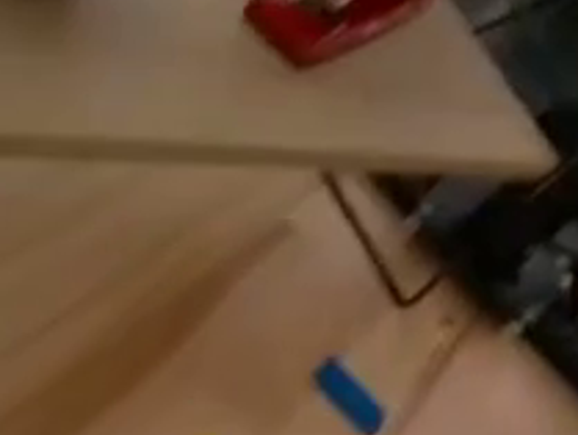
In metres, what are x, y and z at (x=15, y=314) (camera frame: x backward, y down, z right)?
(-0.418, 0.045, -0.126)

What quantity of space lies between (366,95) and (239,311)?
14.9 cm

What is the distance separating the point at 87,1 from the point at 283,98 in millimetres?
87

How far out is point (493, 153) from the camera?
480 millimetres

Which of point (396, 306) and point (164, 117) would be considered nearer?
point (164, 117)

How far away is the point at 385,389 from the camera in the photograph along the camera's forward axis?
539mm

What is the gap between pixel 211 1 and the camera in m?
0.41

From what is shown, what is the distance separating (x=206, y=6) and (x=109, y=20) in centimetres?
6.1

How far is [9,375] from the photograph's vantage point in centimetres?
39.5

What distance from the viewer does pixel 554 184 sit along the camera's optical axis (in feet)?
2.02

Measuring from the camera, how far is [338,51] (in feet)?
1.43

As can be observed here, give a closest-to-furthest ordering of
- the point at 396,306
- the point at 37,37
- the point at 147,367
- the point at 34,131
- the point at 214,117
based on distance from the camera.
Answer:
1. the point at 34,131
2. the point at 37,37
3. the point at 214,117
4. the point at 147,367
5. the point at 396,306

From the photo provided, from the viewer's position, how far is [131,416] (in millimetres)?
417

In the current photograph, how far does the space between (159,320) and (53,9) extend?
0.612 ft

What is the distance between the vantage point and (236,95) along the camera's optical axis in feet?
1.20

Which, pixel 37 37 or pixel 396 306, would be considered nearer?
pixel 37 37

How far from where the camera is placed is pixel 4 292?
42.2cm

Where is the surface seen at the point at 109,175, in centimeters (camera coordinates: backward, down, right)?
(-51.4, -2.2, -10.0)

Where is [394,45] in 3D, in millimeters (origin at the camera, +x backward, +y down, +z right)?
(-488, -90, 56)

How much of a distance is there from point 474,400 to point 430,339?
0.05 m

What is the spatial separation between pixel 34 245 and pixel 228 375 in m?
0.12

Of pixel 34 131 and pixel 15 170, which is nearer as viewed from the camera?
pixel 34 131

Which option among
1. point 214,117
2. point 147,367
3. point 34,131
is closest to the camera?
point 34,131
